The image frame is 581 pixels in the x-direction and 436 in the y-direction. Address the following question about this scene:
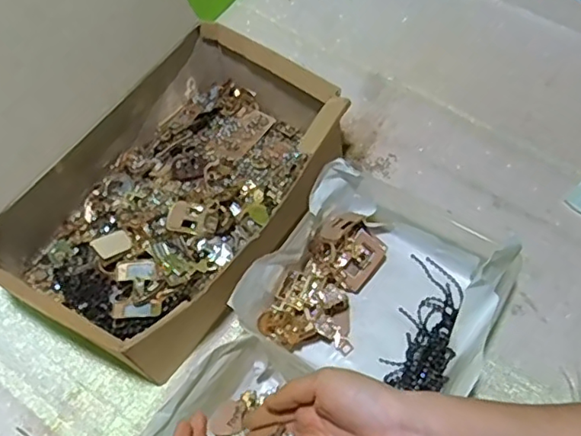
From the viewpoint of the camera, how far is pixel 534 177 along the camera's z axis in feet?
2.072

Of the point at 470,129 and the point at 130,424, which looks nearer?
the point at 130,424

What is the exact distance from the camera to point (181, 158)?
2.117 ft

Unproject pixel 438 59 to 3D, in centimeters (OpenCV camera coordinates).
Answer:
(18.3, -19.6, 71.6)

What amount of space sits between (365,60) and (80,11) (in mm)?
336

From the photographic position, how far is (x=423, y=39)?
0.741 meters

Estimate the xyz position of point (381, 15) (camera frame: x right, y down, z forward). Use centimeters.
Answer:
(12.0, -26.5, 76.2)

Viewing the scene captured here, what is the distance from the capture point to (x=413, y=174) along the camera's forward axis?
0.649m

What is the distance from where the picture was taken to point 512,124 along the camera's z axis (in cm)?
68.1

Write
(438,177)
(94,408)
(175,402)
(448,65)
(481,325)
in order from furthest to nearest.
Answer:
1. (448,65)
2. (438,177)
3. (94,408)
4. (481,325)
5. (175,402)

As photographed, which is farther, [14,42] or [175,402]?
[14,42]

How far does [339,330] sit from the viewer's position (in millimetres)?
568

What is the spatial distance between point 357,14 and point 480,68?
0.570ft

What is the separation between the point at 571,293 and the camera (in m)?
0.569

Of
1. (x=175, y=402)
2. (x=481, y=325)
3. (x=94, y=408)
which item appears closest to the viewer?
(x=175, y=402)

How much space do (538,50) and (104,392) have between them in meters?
0.630

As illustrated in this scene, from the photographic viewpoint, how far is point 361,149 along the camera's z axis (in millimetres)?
667

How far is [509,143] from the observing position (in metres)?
0.671

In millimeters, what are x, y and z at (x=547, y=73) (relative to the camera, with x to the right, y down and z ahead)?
(314, -176, 703)

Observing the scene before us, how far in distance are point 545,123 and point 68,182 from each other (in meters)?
0.533

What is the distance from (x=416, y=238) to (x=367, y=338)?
11.5 cm

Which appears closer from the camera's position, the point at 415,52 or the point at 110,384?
the point at 110,384

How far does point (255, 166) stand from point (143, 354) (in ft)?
0.823
